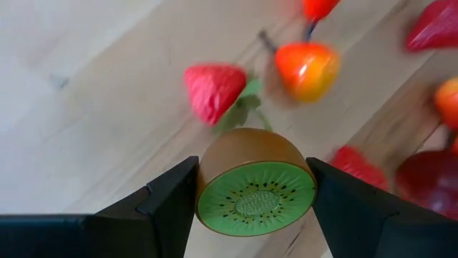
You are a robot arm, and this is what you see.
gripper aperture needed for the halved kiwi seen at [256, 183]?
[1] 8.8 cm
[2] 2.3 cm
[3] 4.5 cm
[3]
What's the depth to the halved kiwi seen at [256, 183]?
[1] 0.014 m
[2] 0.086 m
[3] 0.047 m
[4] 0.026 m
[2]
